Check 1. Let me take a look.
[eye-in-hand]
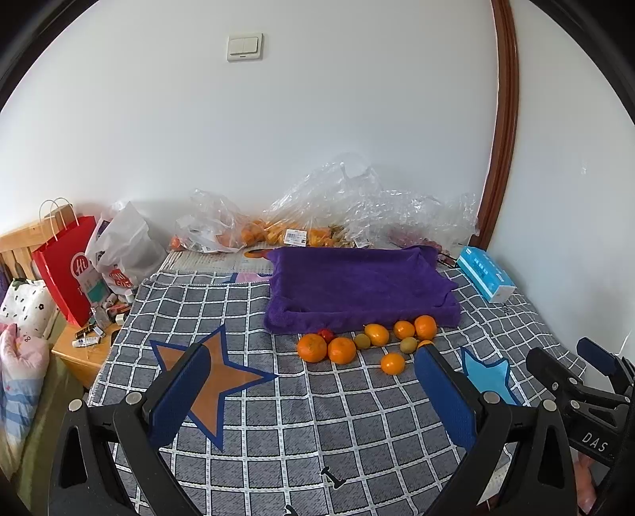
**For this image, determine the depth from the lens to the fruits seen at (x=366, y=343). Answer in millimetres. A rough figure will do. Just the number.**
350

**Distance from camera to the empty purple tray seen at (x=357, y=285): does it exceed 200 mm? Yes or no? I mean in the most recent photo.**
Yes

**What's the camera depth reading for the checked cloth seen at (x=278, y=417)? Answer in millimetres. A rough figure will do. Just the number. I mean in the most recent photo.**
252

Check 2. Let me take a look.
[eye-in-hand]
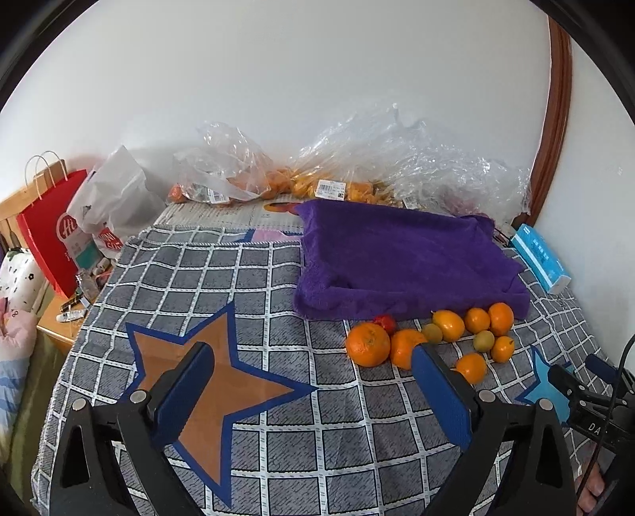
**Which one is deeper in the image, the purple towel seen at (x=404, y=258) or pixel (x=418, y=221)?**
pixel (x=418, y=221)

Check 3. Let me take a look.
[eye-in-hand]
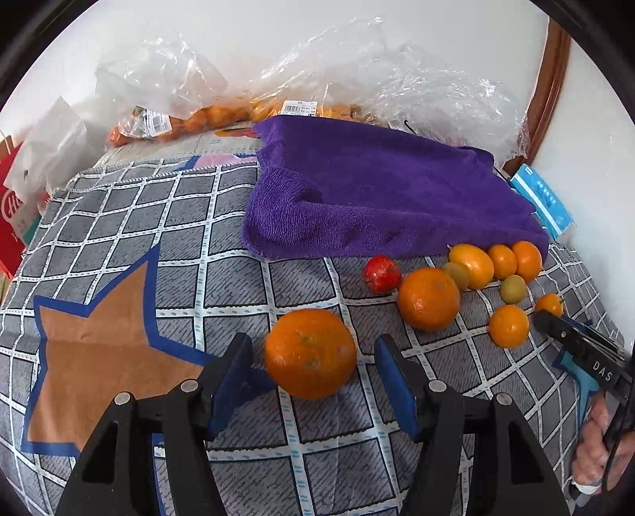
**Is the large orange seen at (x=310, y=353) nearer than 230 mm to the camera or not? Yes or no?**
Yes

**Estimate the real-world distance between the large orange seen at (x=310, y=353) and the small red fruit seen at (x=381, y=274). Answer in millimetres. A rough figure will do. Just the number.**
72

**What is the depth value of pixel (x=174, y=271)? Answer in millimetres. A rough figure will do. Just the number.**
137

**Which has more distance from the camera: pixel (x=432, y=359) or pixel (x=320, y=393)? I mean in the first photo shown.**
pixel (x=320, y=393)

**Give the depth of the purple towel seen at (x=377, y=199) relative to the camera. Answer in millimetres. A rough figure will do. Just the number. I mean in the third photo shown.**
215

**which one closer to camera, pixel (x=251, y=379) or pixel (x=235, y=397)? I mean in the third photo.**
pixel (x=235, y=397)

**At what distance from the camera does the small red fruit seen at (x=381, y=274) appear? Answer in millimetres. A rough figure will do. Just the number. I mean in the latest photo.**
143

